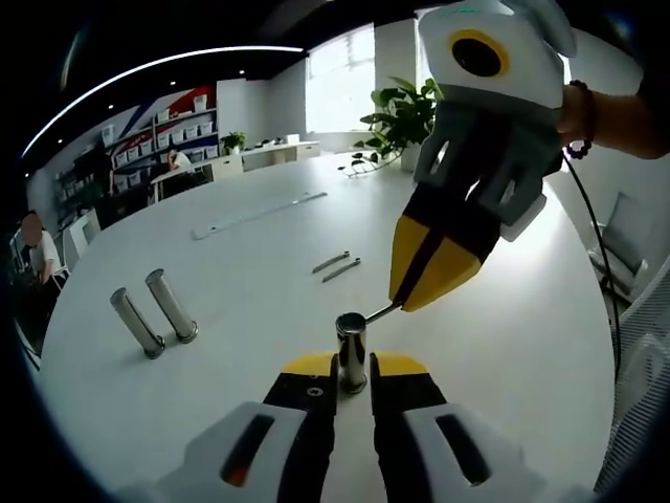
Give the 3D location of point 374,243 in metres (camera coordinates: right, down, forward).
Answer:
(0.033, -0.015, 0.287)

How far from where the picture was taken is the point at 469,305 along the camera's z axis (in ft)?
0.604

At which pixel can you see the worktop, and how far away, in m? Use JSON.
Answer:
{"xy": [262, 304], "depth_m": 0.191}

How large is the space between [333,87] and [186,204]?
3623mm

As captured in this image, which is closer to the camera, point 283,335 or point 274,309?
point 283,335

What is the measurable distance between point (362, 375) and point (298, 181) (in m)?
0.578

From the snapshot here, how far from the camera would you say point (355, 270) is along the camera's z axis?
0.236 metres

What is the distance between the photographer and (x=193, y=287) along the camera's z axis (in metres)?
0.207

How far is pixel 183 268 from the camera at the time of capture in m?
0.239

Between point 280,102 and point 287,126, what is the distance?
0.724m

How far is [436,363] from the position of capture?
137 millimetres

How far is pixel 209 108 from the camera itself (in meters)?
3.406

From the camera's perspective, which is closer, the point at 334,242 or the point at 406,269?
the point at 406,269

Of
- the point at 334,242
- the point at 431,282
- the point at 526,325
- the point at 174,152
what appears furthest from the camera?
the point at 174,152

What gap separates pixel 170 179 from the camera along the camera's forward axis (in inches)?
101.08

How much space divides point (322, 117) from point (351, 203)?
150.20 inches

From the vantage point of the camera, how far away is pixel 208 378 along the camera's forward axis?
120 mm

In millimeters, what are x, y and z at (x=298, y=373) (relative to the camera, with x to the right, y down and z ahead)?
(-21, 49, 81)
